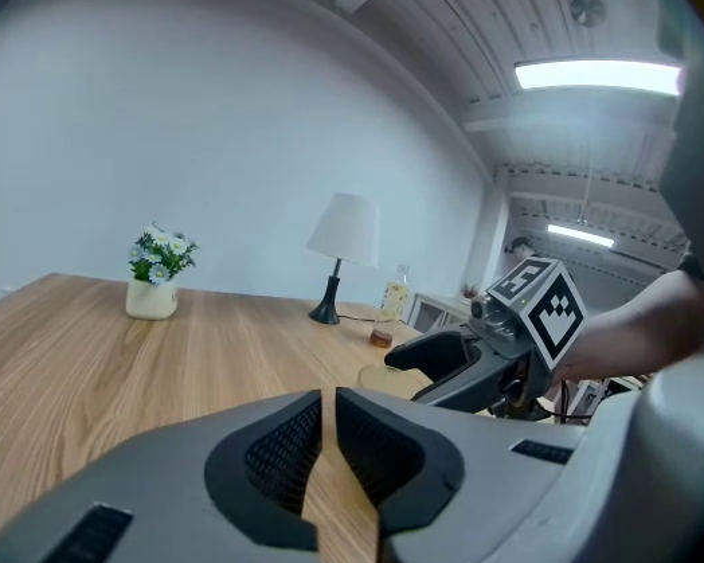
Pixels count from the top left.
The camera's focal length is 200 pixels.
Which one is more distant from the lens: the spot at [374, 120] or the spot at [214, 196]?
the spot at [374, 120]

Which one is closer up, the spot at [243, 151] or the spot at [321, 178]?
the spot at [243, 151]

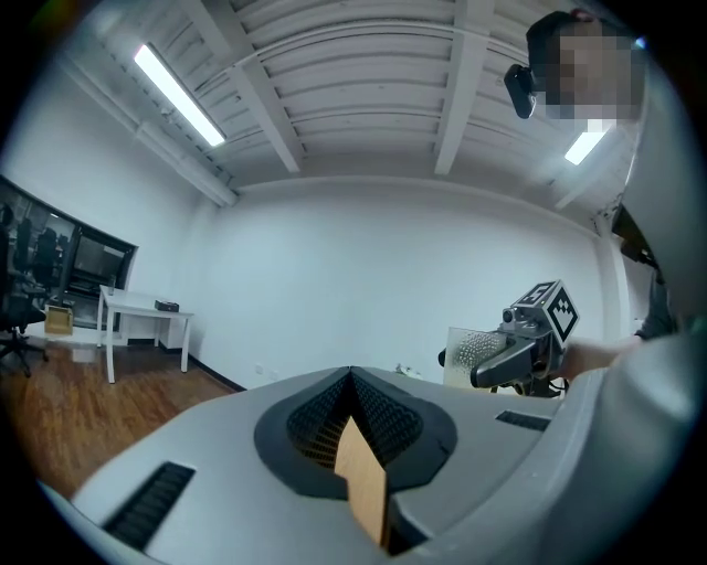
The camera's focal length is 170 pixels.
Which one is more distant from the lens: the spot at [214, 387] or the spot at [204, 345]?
the spot at [204, 345]

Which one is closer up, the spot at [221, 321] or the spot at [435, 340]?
the spot at [435, 340]

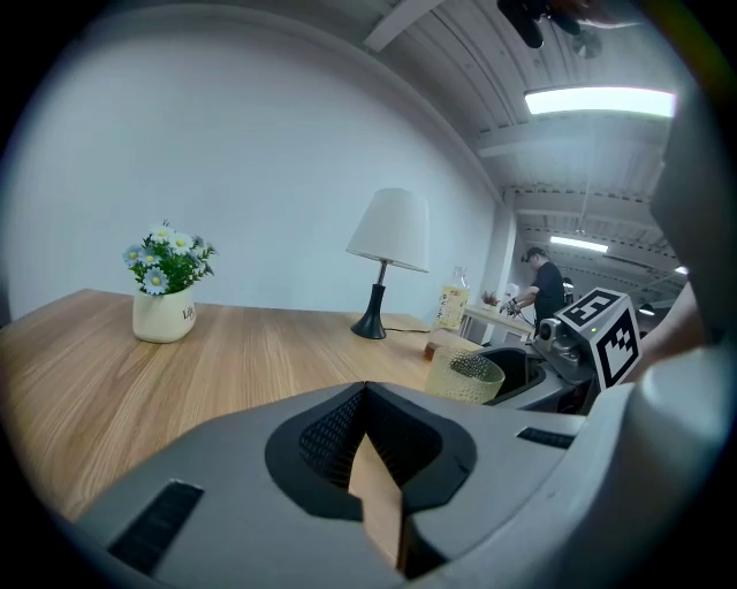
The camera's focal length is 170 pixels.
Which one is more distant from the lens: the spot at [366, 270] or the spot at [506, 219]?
the spot at [506, 219]

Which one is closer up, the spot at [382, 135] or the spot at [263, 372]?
the spot at [263, 372]

